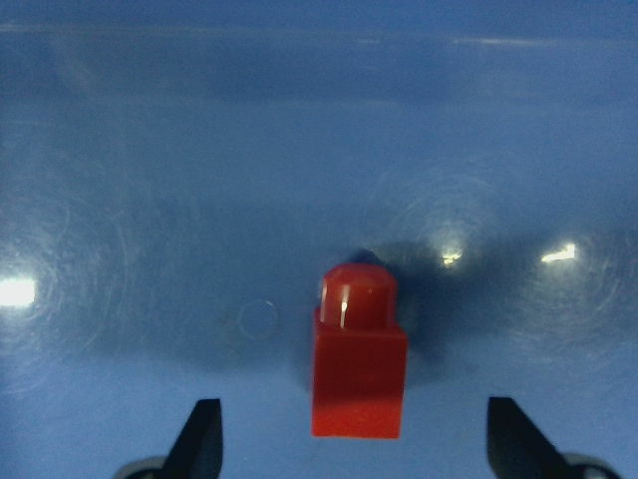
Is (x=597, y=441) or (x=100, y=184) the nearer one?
(x=100, y=184)

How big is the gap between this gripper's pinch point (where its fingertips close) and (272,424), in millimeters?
48

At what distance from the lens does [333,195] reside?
17.7 cm

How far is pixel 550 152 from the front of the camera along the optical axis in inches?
7.02

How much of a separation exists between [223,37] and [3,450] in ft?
0.606

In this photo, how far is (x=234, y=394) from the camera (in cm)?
18.7

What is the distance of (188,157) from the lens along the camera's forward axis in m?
0.172

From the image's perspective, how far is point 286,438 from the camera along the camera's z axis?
0.628 ft

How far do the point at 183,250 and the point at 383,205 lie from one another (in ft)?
0.258

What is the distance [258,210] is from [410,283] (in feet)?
0.218

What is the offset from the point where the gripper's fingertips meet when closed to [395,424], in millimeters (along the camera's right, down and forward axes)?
(13, 5, -2)

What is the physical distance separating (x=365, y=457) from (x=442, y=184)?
0.118m

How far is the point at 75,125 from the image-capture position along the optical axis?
168 millimetres

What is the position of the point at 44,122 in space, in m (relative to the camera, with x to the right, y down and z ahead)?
(-0.102, -0.043, 0.167)

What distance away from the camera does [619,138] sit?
17.9 cm

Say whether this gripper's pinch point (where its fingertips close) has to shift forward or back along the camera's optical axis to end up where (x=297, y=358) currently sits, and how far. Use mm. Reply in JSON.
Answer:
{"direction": "forward", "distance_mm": 26}

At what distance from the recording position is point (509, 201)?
180 mm

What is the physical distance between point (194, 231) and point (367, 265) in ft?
0.220

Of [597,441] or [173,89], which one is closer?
[173,89]

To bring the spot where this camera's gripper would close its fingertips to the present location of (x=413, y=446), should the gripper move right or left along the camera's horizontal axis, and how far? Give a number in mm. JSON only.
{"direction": "right", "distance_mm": 26}

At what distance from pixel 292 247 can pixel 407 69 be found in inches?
3.13

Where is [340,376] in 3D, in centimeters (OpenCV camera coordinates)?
(0.6, 4.6, 15.5)

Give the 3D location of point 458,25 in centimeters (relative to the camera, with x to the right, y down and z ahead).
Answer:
(5.0, -7.8, 16.9)

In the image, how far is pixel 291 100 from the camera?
171mm
